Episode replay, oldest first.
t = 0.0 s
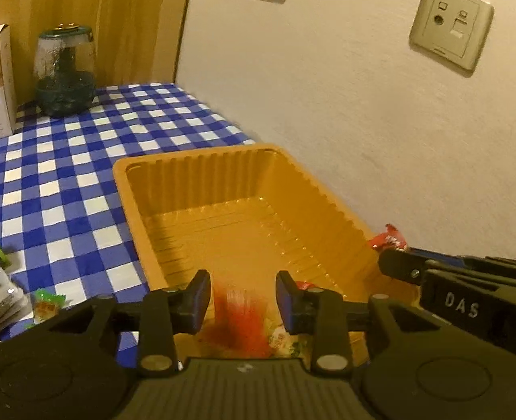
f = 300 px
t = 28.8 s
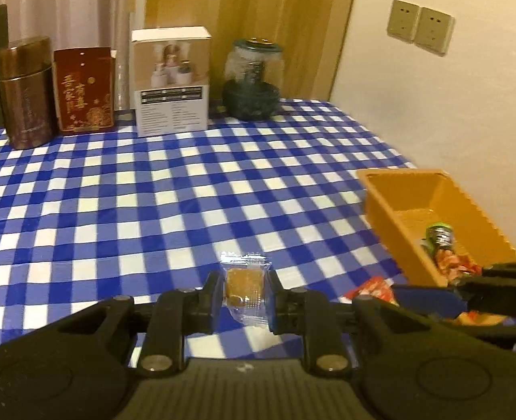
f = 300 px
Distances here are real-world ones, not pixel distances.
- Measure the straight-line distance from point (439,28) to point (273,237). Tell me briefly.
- Point (439,28) and point (273,237) are 52.4 centimetres apart.
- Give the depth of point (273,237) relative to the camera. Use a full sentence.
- From where the picture was taken, point (273,237) is about 36.6 centimetres away.
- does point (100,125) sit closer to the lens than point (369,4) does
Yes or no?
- Yes.
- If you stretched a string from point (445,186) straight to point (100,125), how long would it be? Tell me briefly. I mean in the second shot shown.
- Between point (445,186) and point (100,125), the distance is 62.8 centimetres.
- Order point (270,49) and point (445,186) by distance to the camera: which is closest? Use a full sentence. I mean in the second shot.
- Of point (270,49) and point (445,186), the shallower in depth is point (445,186).
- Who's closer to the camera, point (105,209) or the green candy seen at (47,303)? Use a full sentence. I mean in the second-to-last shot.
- Looking at point (105,209) and the green candy seen at (47,303), what sits nearer the lens is the green candy seen at (47,303).
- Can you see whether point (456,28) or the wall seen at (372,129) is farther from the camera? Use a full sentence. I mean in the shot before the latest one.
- Comparing point (456,28) with the wall seen at (372,129), the object at greater depth is the wall seen at (372,129).
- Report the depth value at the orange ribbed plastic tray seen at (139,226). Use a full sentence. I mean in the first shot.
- Seen from the camera, the orange ribbed plastic tray seen at (139,226) lies at a depth of 22.5 centimetres.
